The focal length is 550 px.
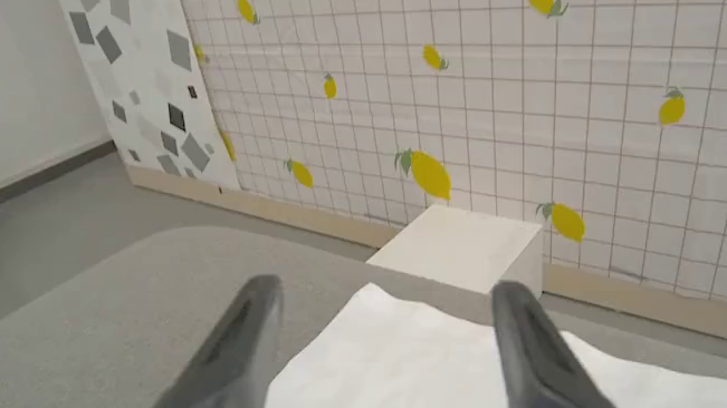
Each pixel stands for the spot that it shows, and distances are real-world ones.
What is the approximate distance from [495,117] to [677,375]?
0.614 m

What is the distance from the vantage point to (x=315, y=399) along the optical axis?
1.155 ft

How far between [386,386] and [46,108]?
1984 mm

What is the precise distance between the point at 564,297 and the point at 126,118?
1276 mm

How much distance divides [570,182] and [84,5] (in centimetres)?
128.8

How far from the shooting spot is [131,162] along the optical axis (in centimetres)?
173.9

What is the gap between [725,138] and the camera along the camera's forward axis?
70.7 cm

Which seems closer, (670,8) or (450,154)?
(670,8)

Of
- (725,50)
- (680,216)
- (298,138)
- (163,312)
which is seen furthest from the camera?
(298,138)

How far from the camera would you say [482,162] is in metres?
0.949

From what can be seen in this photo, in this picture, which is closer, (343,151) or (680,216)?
(680,216)

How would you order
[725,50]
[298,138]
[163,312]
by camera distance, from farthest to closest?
1. [298,138]
2. [725,50]
3. [163,312]

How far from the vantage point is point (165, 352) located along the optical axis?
428 millimetres

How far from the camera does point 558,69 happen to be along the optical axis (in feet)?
2.629

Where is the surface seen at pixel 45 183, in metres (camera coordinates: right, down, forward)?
(-1.140, -0.072, 1.979)

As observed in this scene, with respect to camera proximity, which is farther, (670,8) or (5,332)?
(670,8)

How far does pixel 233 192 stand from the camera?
1.460 meters

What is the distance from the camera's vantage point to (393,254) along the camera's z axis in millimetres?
925

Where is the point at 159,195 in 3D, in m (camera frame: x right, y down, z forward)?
(-0.628, -0.023, 1.706)

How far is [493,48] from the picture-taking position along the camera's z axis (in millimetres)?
847

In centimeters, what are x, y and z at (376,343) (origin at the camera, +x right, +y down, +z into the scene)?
(1.0, 10.3, 39.6)

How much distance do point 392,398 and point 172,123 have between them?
127.3 centimetres

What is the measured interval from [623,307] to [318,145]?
664mm
